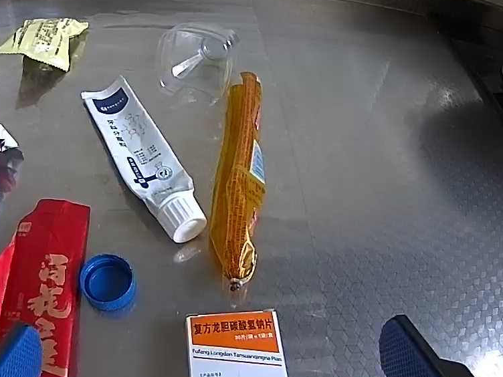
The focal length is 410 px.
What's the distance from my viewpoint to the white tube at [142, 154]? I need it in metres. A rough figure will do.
Roughly 0.29 metres from the viewpoint.
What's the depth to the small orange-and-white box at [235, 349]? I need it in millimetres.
The small orange-and-white box at [235, 349] sits about 205 millimetres away.
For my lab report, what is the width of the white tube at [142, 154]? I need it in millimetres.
Something like 41 millimetres.
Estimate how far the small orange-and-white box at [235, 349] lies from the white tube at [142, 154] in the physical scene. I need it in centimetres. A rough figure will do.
The distance is about 16 centimetres.
